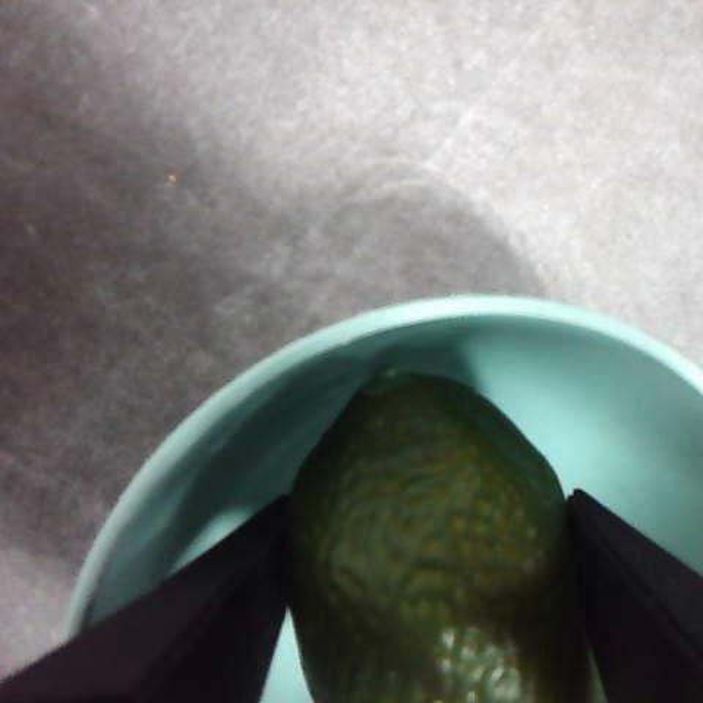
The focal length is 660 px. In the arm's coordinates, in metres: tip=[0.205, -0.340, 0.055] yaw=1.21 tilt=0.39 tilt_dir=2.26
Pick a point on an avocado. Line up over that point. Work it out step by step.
Avocado: pixel (431, 548)
Going straight down, the gripper lands at: (438, 512)
Error right in the image: about -0.008 m
Error up in the image: about 0.004 m
Image right, in the arm's axes = (cos(yaw), sin(yaw)) = (cos(1.21), sin(1.21)) = (0.353, 0.936)
Image up, in the arm's axes = (-sin(yaw), cos(yaw)) = (-0.936, 0.353)
Move = error right * image right + error up * image up = -0.008 * (0.353, 0.936) + 0.004 * (-0.936, 0.353) = (-0.007, -0.006) m
Goal = tip + move = (0.205, -0.340) + (-0.007, -0.006) = (0.198, -0.346) m
Length of the move = sqrt((-0.007)^2 + (-0.006)^2) = 0.009 m
Lined up already (within 0.02 m)? 0.009 < 0.02, so yes
